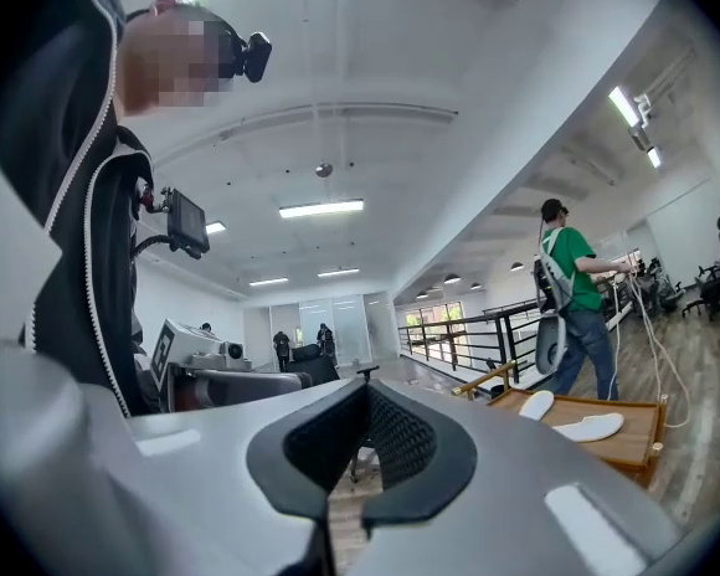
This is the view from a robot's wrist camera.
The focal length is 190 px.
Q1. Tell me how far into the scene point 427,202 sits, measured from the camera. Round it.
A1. It's about 303 centimeters away.

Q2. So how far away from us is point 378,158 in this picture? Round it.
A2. I'd estimate 258 centimeters.

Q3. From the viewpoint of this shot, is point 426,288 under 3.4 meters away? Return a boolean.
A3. False

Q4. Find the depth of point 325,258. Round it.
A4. 612 centimeters.

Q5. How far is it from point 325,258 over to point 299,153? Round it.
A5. roughly 394 centimeters

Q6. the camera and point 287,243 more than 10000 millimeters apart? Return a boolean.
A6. False

